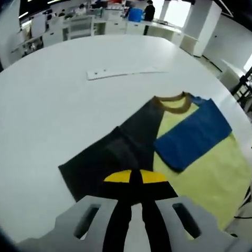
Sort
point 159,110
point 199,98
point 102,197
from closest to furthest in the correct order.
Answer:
point 102,197 < point 159,110 < point 199,98

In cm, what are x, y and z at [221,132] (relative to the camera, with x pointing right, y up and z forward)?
(29.3, -2.2, 25.2)

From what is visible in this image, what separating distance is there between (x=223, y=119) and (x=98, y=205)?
413 millimetres

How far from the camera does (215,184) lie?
176mm

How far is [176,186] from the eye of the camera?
0.586 feet

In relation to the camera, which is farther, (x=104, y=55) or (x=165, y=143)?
(x=104, y=55)

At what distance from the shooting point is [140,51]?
48.2 centimetres

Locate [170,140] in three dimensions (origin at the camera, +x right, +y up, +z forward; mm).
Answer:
(97, -32, 228)

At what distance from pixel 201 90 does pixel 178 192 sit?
0.396 metres

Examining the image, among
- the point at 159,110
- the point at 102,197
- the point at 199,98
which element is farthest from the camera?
the point at 199,98

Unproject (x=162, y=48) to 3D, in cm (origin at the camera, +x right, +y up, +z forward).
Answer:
(23.0, 50.4, 56.8)

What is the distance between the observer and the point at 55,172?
0.173 meters

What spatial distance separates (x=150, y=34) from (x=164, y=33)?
21.44 inches

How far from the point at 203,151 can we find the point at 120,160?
19.9cm

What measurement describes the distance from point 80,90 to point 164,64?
0.375m

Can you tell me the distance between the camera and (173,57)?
504 millimetres

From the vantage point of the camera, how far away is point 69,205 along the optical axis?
0.473 feet

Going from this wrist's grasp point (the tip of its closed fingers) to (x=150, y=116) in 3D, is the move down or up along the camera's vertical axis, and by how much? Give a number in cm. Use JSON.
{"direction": "up", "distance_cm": 7.0}

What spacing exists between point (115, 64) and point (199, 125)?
0.362 m

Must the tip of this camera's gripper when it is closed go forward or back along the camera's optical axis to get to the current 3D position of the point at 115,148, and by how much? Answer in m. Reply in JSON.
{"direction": "forward", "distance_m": 0.088}

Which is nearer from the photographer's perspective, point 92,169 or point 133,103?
point 92,169

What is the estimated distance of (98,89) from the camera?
295mm

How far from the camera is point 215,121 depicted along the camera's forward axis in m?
0.272

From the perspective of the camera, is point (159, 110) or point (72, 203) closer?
point (72, 203)

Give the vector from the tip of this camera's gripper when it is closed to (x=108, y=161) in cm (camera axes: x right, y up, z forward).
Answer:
(-4.2, -1.7, 7.3)

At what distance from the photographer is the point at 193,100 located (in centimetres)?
31.2

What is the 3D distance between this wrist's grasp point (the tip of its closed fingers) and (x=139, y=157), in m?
0.085
